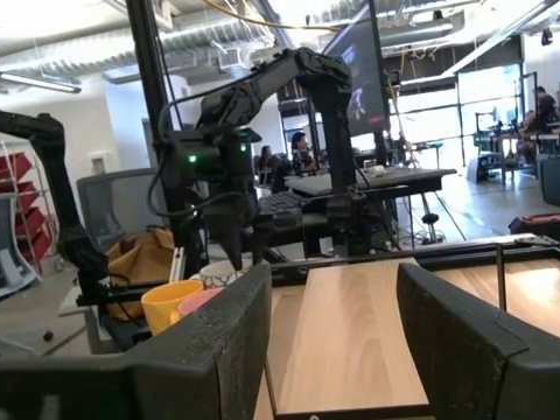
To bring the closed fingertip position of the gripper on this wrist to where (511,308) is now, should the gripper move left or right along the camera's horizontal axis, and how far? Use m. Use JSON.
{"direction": "right", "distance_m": 0.311}

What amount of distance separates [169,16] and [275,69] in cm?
398.1

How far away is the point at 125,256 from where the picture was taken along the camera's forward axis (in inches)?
53.37

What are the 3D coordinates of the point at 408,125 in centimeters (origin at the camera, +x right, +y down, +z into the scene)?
(158.1, -103.3, 453.2)

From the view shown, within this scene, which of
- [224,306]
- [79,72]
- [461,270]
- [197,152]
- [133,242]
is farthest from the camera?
[79,72]

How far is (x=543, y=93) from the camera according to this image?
417.8 cm

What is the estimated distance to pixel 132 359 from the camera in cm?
3.8

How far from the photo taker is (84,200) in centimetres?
150.0

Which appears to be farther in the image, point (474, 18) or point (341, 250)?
point (474, 18)

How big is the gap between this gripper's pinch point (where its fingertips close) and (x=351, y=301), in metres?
0.463

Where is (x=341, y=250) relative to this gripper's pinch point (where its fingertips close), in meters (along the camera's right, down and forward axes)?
(0.114, 0.067, 0.687)

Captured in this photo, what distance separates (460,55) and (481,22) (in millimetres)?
426

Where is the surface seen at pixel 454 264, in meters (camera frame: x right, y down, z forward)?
(0.337, 0.105, 0.707)

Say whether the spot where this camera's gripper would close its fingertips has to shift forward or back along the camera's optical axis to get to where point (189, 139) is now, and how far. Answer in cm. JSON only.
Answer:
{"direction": "forward", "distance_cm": 40.7}

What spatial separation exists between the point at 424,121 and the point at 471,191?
3.446 ft

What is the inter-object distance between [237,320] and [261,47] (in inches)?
193.22

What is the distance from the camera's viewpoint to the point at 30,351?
232.5 cm

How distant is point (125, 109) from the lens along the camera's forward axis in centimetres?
415.8

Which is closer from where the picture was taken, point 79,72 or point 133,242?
point 133,242

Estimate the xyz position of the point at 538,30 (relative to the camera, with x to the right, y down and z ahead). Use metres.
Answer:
(3.119, -2.160, 4.348)

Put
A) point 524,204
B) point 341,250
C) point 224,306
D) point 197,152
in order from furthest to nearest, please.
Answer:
point 524,204, point 341,250, point 197,152, point 224,306

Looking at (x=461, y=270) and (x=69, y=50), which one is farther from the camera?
(x=69, y=50)

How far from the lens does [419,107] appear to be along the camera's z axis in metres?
4.547

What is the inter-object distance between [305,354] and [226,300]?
1.301 ft

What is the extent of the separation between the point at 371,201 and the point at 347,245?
0.105 m

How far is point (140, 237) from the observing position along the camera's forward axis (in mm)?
1525

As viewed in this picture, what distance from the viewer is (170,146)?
1.675 feet
